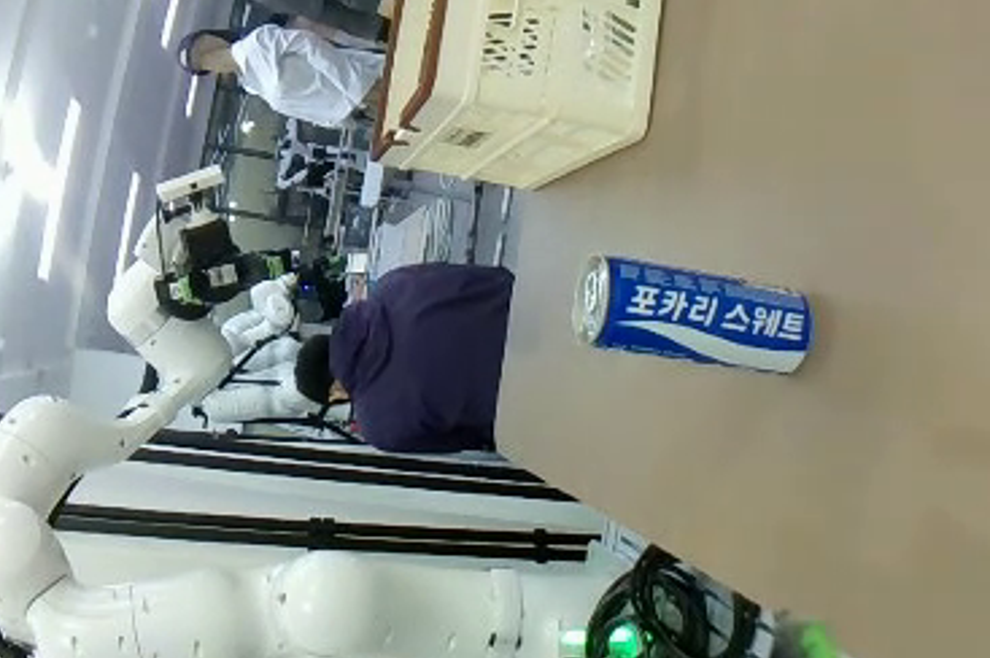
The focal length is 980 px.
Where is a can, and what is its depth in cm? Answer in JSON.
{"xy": [697, 316], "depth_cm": 53.8}
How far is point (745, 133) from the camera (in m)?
0.660
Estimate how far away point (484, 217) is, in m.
3.358
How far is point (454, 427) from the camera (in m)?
2.012
